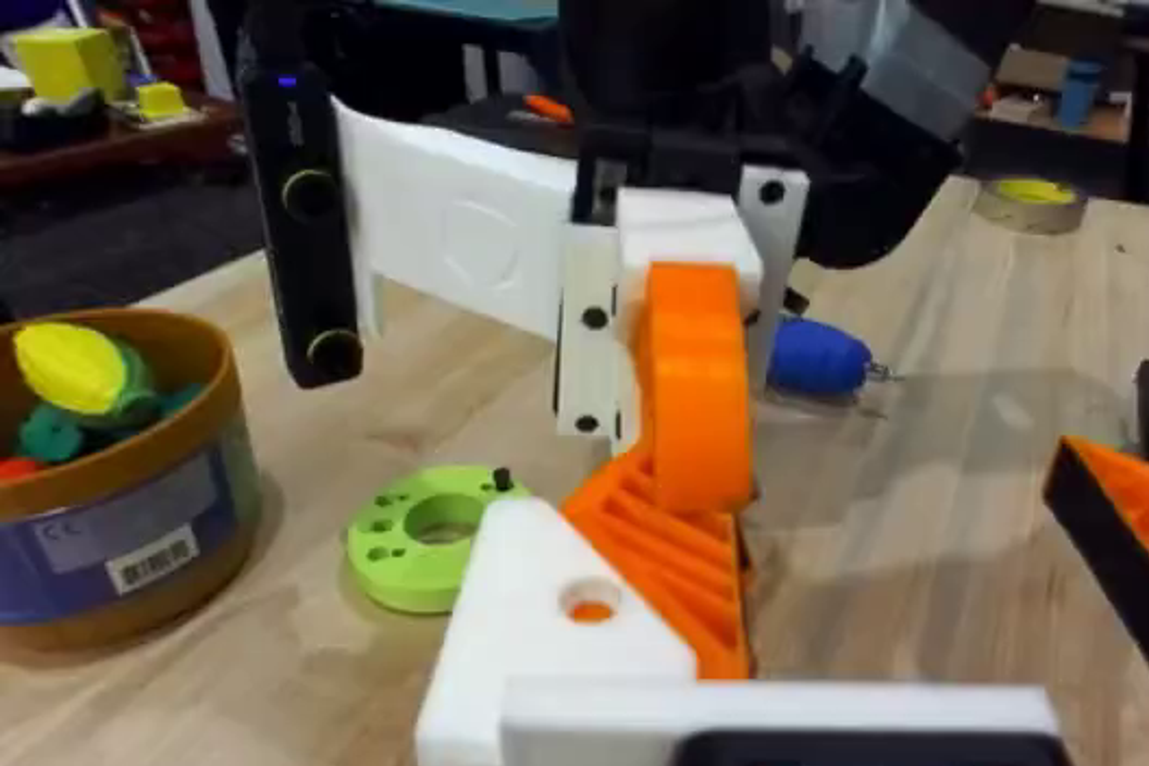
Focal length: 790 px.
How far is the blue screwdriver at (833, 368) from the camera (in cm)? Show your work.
True span ≈ 4.3 cm
Opposite edges: (833, 327), (833, 394)
Apparent span = 394 - 327 = 67 px
Depth = focal length × true span / apparent span = 790 × 4.3 / 67 = 50.7 cm
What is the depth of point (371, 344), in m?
0.553
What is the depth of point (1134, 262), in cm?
72.9
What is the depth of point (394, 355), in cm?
54.3
